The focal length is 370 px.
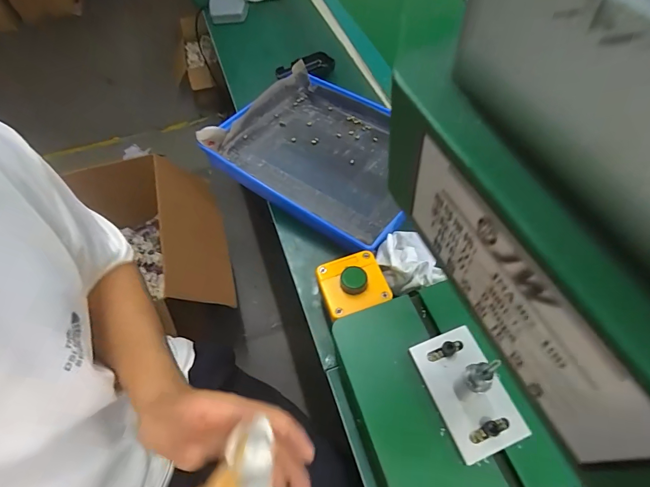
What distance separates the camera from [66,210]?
0.296 m

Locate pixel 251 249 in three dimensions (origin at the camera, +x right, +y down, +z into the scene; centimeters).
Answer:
(-26.5, 2.2, 134.9)

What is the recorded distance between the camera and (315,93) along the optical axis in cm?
64.6

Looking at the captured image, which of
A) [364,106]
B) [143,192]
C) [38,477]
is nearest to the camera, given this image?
[38,477]

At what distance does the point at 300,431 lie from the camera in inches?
11.10

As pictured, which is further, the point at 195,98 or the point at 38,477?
the point at 195,98

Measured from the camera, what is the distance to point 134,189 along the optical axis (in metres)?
1.240

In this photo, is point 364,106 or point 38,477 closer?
point 38,477

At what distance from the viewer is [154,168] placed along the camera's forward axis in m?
1.150

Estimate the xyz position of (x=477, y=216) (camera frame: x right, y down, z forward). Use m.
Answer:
(0.035, -0.006, 0.083)

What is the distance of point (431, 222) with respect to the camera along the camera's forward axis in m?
0.108

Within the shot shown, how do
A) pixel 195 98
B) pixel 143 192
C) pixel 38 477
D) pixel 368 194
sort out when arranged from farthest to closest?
pixel 195 98 → pixel 143 192 → pixel 368 194 → pixel 38 477

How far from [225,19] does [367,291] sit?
2.506ft

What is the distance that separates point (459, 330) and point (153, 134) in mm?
1878

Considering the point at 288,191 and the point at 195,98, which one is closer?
the point at 288,191

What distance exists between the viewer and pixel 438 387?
12.40 inches

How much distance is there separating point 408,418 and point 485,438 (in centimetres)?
6.1

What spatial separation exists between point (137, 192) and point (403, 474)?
1231 mm

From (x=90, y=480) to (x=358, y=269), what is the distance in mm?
293

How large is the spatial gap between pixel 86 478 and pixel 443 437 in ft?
0.962

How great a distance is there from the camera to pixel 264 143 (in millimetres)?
604

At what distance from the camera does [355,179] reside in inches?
21.60

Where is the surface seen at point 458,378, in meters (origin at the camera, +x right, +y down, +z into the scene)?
(0.117, 0.118, 0.314)
